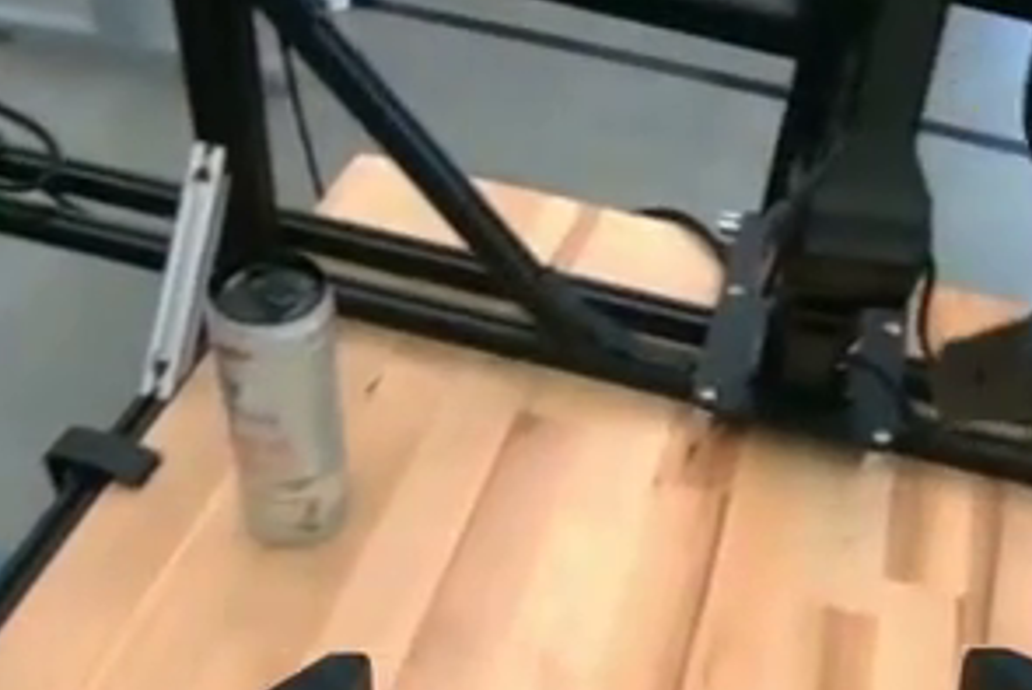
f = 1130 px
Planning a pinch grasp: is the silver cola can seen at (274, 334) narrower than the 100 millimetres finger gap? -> Yes.
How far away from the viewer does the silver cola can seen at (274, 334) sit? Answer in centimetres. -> 49.8
